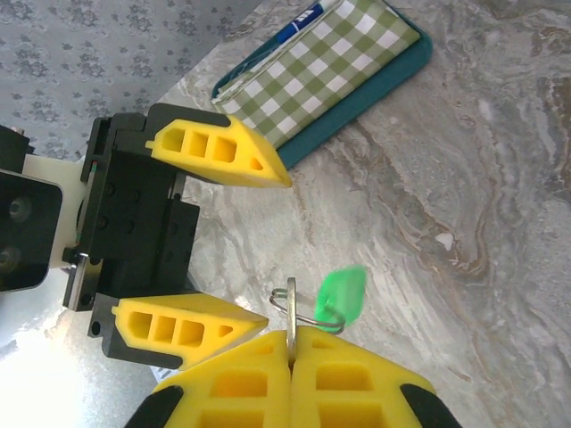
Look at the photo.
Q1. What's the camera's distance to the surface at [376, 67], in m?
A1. 0.502 meters

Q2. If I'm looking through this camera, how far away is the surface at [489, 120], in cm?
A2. 43.8 centimeters

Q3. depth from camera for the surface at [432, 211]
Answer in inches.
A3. 16.9 inches

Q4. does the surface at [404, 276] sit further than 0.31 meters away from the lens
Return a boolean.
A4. True

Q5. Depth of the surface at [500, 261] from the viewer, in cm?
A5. 39.0 centimeters

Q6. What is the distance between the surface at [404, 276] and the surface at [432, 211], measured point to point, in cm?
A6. 8.8 centimeters

